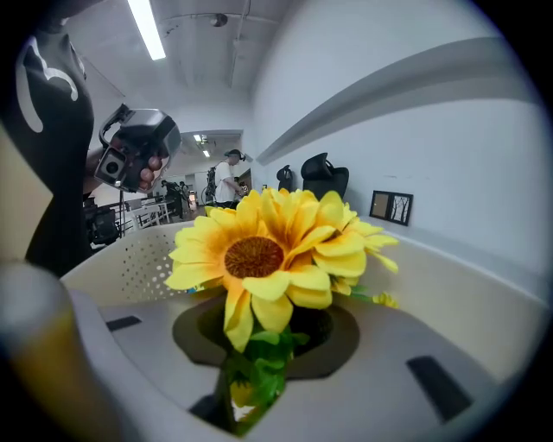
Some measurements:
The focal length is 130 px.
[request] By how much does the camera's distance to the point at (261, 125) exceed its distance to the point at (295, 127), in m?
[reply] ~0.72 m
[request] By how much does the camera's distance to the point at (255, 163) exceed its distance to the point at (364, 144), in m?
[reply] ~1.84 m
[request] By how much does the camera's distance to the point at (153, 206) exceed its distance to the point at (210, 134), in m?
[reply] ~0.39 m
